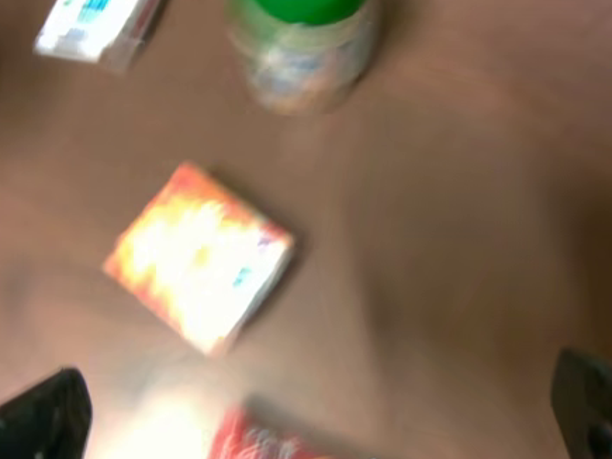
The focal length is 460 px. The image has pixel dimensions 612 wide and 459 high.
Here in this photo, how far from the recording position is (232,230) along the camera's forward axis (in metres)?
0.228

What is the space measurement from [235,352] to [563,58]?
251 millimetres

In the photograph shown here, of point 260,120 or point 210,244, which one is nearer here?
point 210,244

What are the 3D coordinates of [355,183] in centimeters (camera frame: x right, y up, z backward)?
(2.8, 2.5, -25.5)

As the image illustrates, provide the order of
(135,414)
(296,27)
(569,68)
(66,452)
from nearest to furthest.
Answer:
(66,452)
(296,27)
(135,414)
(569,68)

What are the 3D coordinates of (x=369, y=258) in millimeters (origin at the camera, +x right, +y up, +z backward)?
(34, -15, -243)

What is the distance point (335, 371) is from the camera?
0.751 feet

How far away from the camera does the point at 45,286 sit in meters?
0.255

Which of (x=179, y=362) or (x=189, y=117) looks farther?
(x=189, y=117)

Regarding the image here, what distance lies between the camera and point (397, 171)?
255 millimetres

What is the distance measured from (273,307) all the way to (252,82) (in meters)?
0.134

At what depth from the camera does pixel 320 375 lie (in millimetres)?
229

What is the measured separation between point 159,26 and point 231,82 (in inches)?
2.63

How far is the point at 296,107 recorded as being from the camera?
0.269m

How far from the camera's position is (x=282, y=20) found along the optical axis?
8.13 inches

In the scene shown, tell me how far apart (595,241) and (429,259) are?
0.086 meters

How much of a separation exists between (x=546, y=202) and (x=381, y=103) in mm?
106

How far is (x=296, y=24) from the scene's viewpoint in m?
0.207

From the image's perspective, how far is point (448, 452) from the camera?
214 mm

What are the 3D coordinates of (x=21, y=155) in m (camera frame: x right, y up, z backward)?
(-0.174, 0.045, -0.279)

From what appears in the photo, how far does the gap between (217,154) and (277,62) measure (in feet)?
0.213

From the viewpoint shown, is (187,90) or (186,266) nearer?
(186,266)

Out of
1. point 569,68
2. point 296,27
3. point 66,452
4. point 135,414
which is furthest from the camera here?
point 569,68
